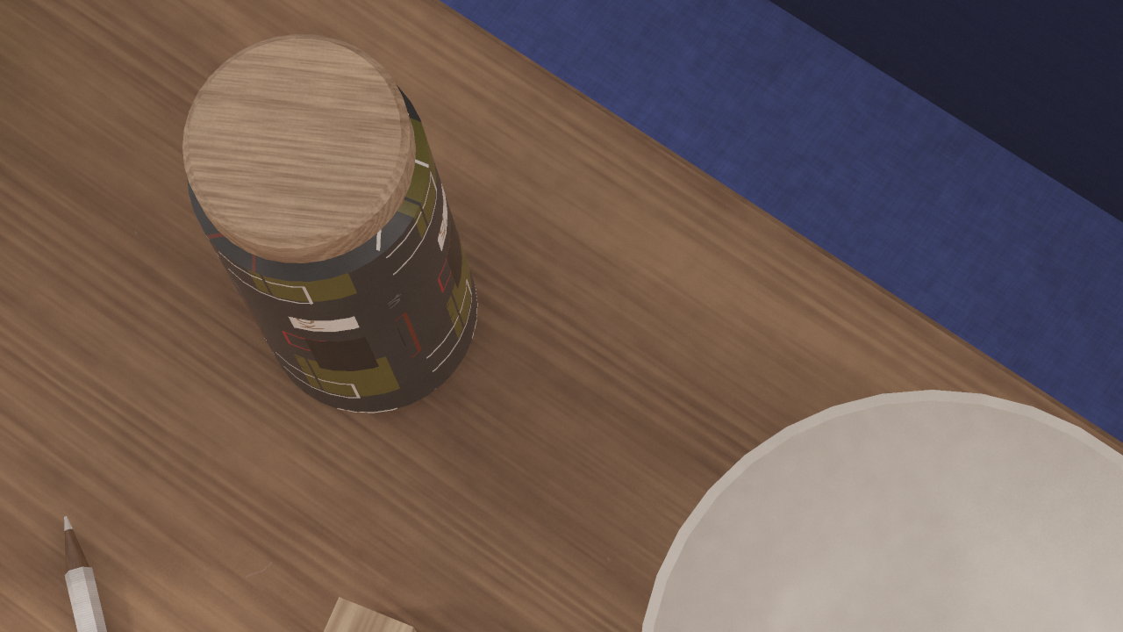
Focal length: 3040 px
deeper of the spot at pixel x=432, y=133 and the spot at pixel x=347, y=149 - the spot at pixel x=432, y=133
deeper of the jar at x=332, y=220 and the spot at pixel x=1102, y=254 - the spot at pixel x=1102, y=254
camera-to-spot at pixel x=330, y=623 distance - 83.0 centimetres
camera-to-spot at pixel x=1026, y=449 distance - 81.6 centimetres
